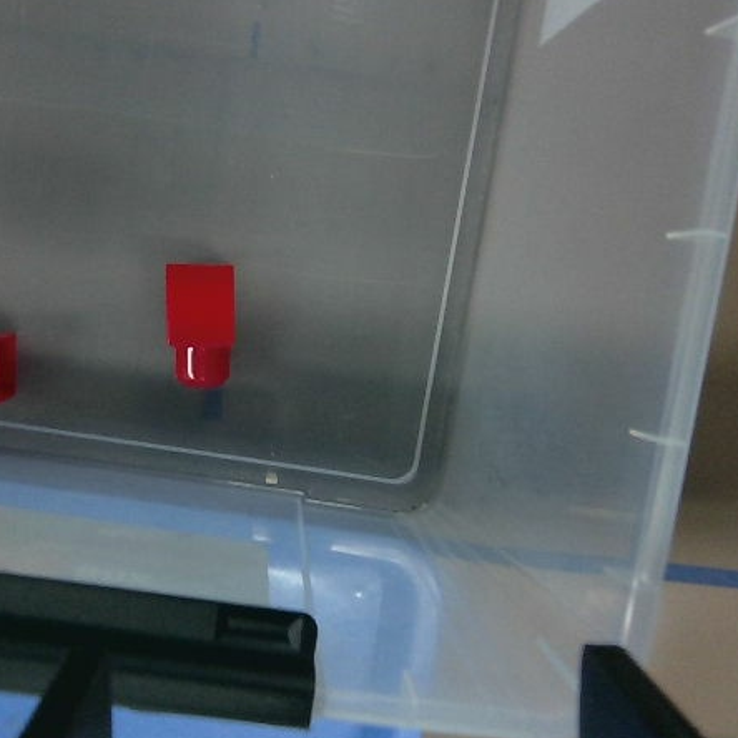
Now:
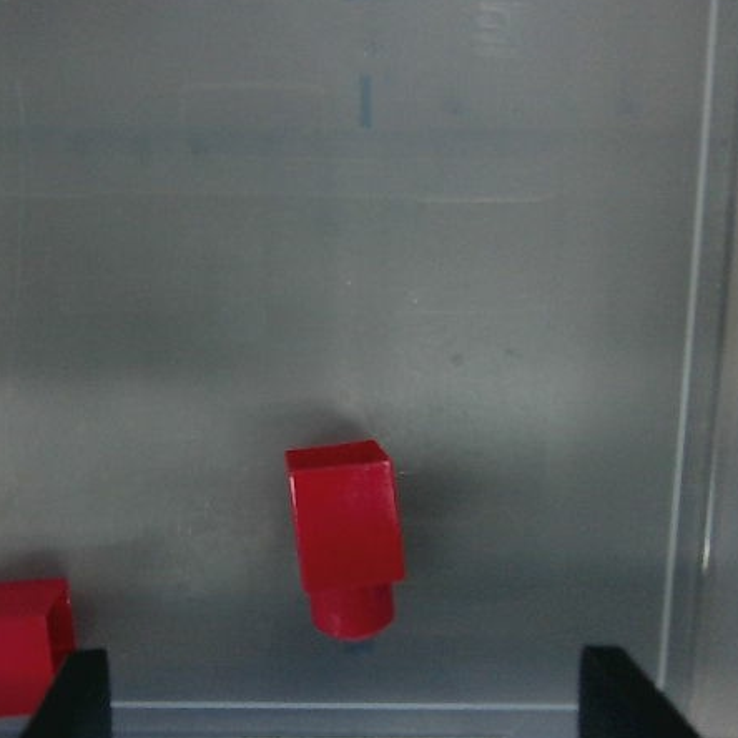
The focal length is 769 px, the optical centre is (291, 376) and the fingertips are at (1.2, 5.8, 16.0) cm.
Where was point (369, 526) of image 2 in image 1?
[215, 305]
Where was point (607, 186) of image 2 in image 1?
[410, 119]
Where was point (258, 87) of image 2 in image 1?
[186, 20]
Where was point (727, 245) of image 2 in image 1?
[490, 170]
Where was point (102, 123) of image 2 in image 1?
[78, 31]
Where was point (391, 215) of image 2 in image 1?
[263, 119]
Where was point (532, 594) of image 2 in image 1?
[331, 392]
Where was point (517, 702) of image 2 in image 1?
[316, 467]
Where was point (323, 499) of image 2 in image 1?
[187, 285]
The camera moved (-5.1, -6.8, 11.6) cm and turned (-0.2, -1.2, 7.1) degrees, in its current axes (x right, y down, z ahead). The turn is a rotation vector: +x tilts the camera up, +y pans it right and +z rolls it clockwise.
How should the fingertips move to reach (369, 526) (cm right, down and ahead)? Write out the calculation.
In image 1: (215, 305)
Lens distortion: small
Without the rotation = (215, 305) rotated by (0.2, 1.2, -7.1) degrees = (223, 311)
Shift in y = 311 − 526 = -215 px
Pixels from centre = 311 − 376 = -65 px
Depth = (focal length × move down − pixels from centre × move ahead) ÷ shift = (769 × (-6.8) − (-65) × 11.6) ÷ (-215) = (-5229.2 − (-754)) ÷ (-215) = -4475.2 ÷ (-215) = 20.8 cm
Right of the camera = (x − centre x) × depth ÷ focal length = (369 − 291) × 20.8 ÷ 769 = 2.1 cm
Down from the camera = (y − centre y) × depth ÷ focal length = (526 − 376) × 20.8 ÷ 769 = 4.1 cm
From the fingertips = (right, down, depth) − fingertips = (2.1, 4.1, 20.8) − (1.2, 5.8, 16.0) = (0.9, -1.7, 4.8) cm
Would the fingertips close on that exact spot? no
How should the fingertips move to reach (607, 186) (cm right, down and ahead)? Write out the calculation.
In image 1: (410, 119)
Lens distortion: small
Without the rotation = (410, 119) rotated by (0.2, 1.2, -7.1) degrees = (394, 101)
Shift in x = 394 − 607 = -213 px
Pixels from centre = 394 − 291 = 103 px
Depth = (focal length × move right − pixels from centre × move ahead) ÷ shift = (769 × (-5.1) − 103 × 11.6) ÷ (-213) = (-3921.9 − 1194.8) ÷ (-213) = -5116.7 ÷ (-213) = 24.0 cm
Right of the camera = (x − centre x) × depth ÷ focal length = (607 − 291) × 24.0 ÷ 769 = 9.9 cm
Down from the camera = (y − centre y) × depth ÷ focal length = (186 − 376) × 24.0 ÷ 769 = -5.9 cm
From the fingertips = (right, down, depth) − fingertips = (9.9, -5.9, 24.0) − (1.2, 5.8, 16.0) = (8.7, -11.7, 8.0) cm
Would the fingertips close on that exact spot? no
